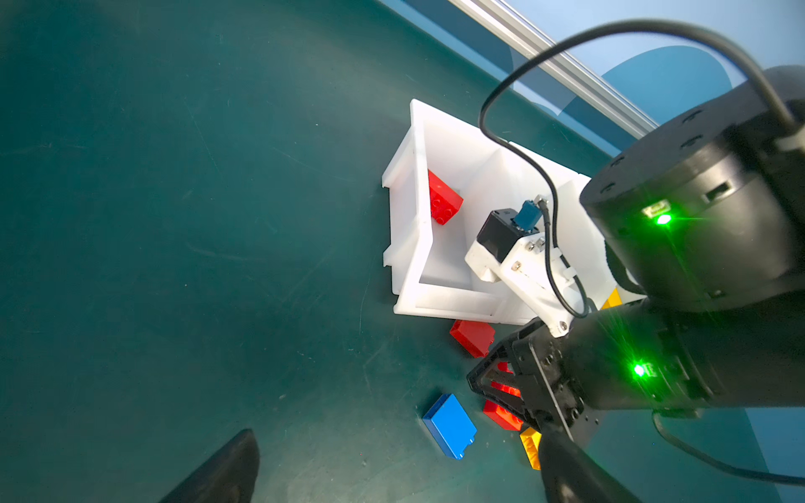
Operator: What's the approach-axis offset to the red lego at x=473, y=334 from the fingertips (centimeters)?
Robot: ~16.0 cm
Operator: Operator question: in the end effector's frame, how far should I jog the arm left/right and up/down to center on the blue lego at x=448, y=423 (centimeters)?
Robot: 4.6 cm right, then 12.7 cm down
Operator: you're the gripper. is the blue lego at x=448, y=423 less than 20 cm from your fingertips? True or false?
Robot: True
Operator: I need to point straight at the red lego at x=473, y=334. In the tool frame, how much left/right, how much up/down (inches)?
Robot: 3.1 in right, then 3.5 in down
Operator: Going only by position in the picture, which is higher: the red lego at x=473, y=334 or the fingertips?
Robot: The red lego at x=473, y=334
